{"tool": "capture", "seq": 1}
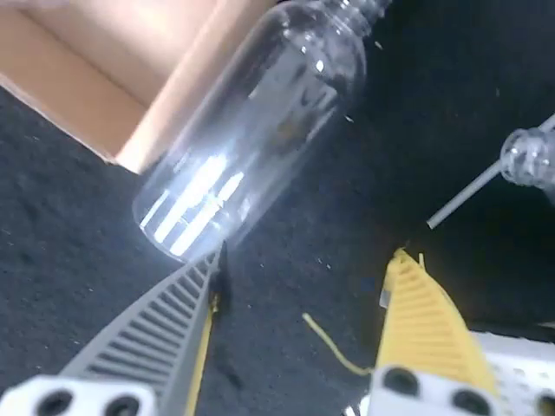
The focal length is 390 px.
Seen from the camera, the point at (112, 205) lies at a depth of 0.192m.
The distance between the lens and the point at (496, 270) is 0.174m.
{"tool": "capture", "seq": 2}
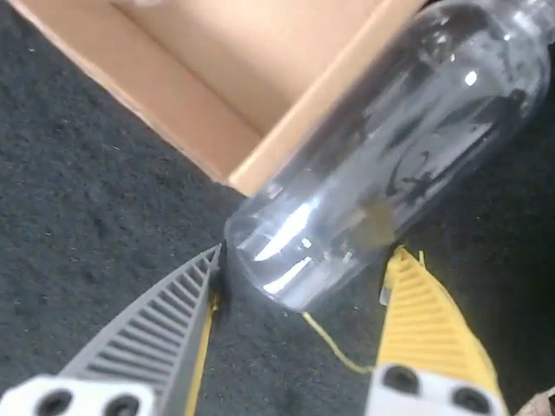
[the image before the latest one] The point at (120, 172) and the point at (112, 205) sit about 0.019m from each other.
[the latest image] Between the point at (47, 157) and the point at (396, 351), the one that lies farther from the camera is the point at (47, 157).
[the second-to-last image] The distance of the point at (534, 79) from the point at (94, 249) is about 0.209m.
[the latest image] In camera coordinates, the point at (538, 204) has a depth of 0.135m.
